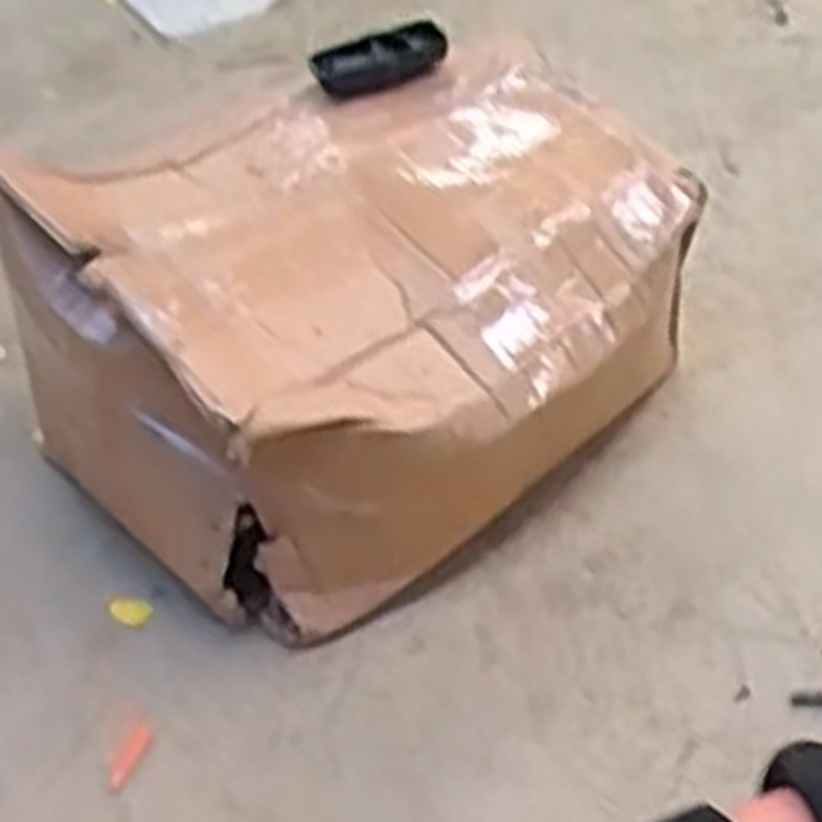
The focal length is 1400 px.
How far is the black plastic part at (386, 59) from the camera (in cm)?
113.4
